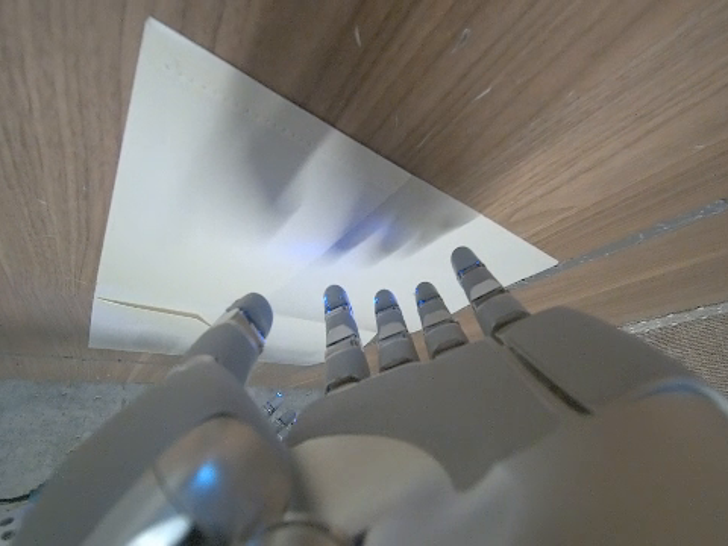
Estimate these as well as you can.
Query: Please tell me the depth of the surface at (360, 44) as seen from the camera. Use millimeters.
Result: About 115 mm from the camera.
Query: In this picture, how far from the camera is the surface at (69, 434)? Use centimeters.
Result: 67.1 cm, roughly.
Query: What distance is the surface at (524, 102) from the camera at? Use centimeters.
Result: The surface at (524, 102) sits about 13.6 cm away.
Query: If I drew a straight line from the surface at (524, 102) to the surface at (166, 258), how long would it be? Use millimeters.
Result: Straight line: 237 mm.
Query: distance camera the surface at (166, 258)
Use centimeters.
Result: Approximately 24.5 cm.
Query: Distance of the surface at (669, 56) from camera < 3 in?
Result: Nope.
